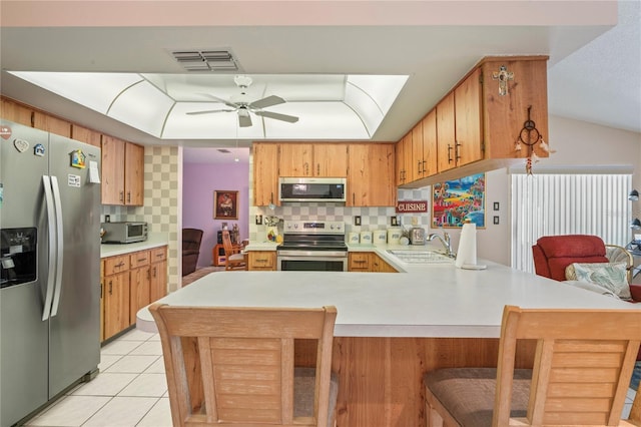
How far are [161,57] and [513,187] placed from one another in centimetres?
508

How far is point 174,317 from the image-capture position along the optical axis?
833 millimetres

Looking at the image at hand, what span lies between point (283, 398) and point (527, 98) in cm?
198

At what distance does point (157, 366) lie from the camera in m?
2.79

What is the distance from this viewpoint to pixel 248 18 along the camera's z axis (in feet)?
5.17

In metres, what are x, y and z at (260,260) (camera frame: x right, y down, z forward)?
(-0.70, 0.54, 3.88)

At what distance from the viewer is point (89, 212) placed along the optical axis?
2564mm

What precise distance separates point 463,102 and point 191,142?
3.38 metres

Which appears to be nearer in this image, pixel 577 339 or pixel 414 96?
pixel 577 339

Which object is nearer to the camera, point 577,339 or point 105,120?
point 577,339

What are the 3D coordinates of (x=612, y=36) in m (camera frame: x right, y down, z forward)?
(2.38, -1.44, 2.71)

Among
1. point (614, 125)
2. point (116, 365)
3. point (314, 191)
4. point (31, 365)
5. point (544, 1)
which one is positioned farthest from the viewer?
point (614, 125)

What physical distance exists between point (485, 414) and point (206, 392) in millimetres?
814

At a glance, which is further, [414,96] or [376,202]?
[376,202]

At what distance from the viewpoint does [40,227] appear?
2.08 m

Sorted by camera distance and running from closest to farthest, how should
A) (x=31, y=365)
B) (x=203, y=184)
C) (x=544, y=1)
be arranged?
(x=544, y=1) < (x=31, y=365) < (x=203, y=184)

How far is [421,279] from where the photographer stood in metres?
1.87

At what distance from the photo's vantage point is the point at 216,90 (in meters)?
3.56

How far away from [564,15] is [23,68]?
3072 millimetres

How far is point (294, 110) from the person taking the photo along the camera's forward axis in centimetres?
410

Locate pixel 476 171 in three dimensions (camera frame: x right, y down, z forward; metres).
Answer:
(1.19, -0.32, 2.55)

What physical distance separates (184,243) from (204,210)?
1.12m

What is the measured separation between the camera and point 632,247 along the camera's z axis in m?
4.60
